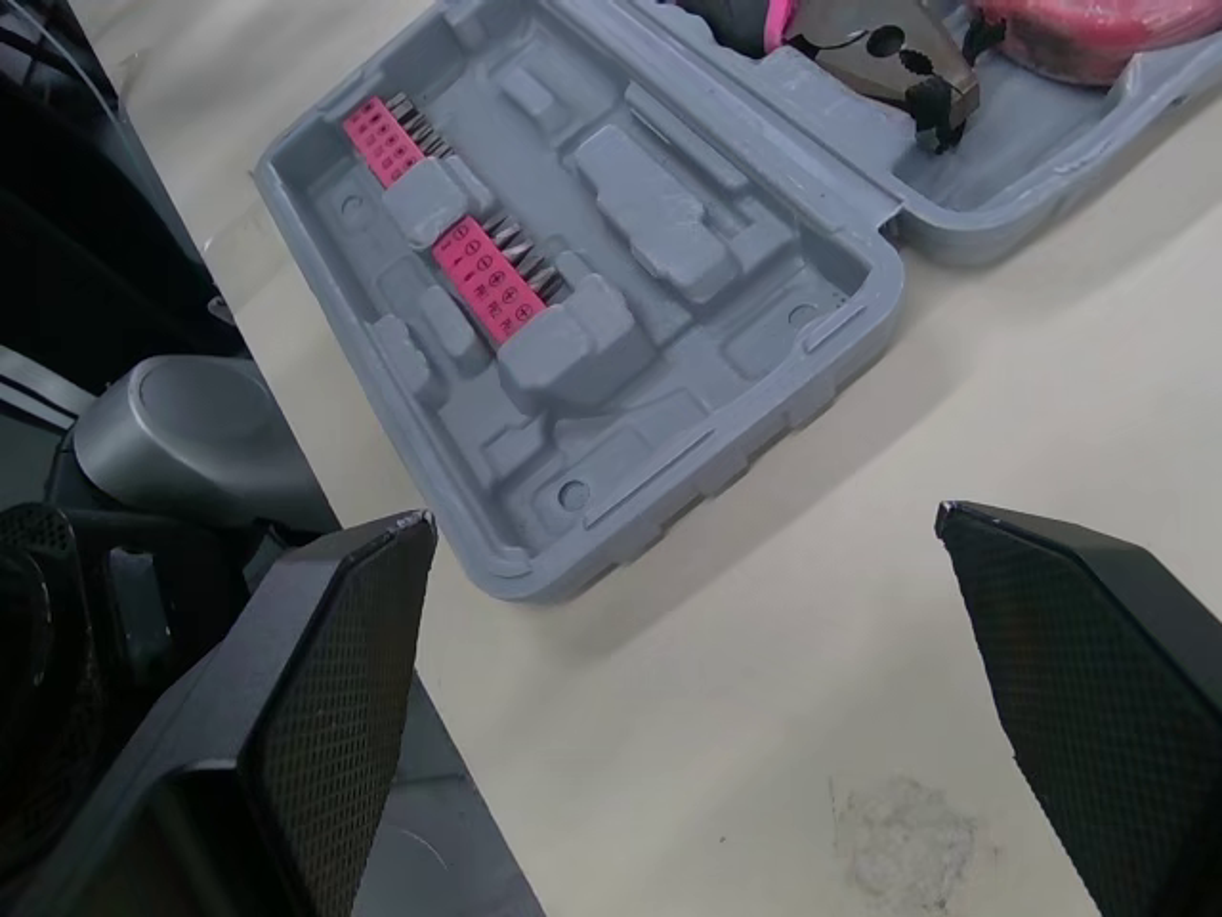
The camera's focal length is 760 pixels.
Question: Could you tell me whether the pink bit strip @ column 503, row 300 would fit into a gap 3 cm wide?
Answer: yes

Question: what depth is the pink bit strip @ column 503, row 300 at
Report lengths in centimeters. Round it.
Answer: 20 cm

